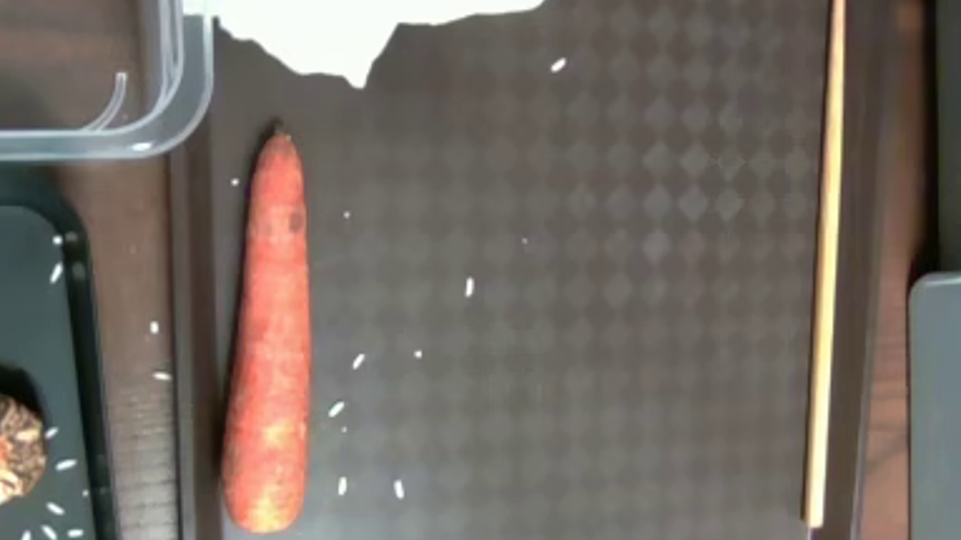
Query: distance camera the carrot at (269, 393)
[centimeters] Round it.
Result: 28 cm.
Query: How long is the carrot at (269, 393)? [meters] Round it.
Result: Probably 0.14 m.
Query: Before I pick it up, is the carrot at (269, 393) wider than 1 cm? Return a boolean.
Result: True
